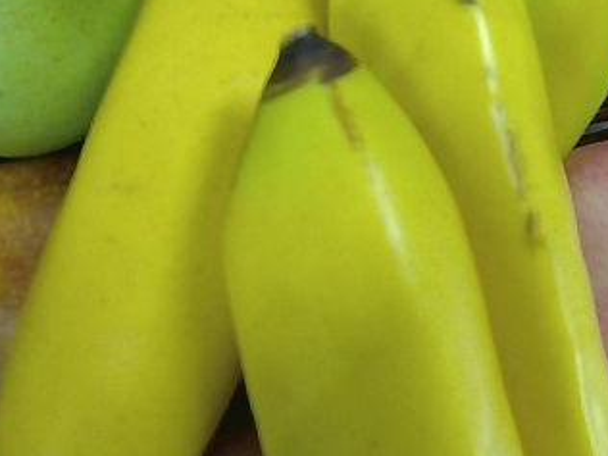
checking depth order, pixel [393, 279] or pixel [147, 420] nearer the camera?
Pixel [393, 279].

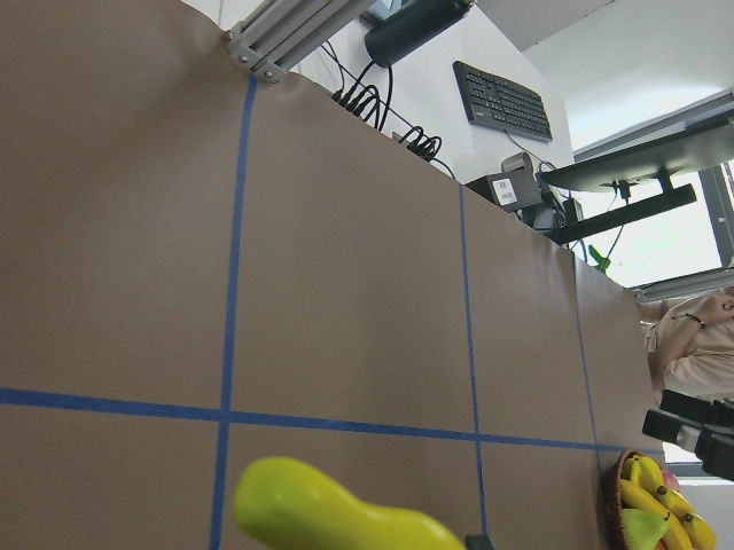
checking depth order, pixel [239, 311] or pixel [149, 430] nearer the camera?
Pixel [149, 430].

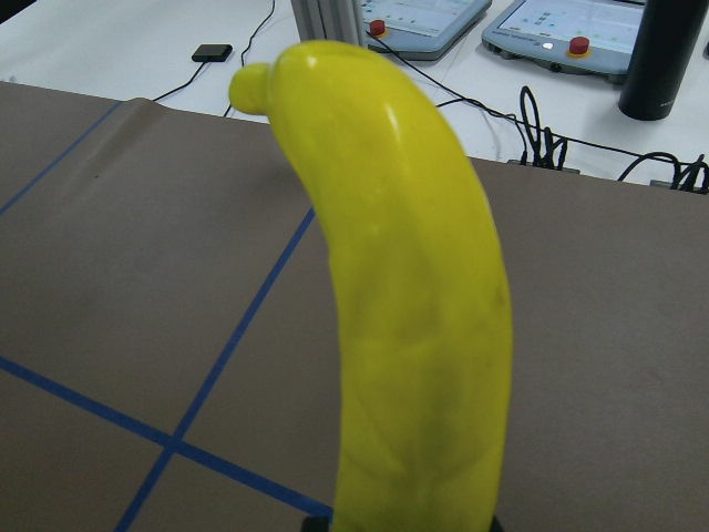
checking depth order, pixel [627, 162] or pixel [265, 336] nearer the camera?
Pixel [265, 336].

